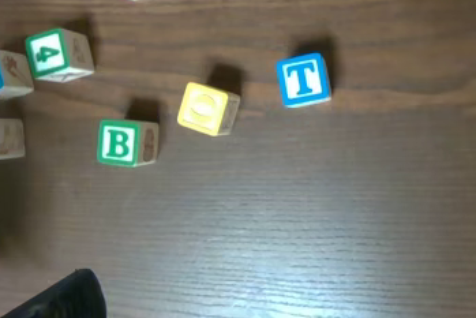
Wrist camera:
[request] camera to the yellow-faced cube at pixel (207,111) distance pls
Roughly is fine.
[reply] 30 centimeters
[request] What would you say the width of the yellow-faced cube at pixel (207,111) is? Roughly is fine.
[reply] 4 centimeters
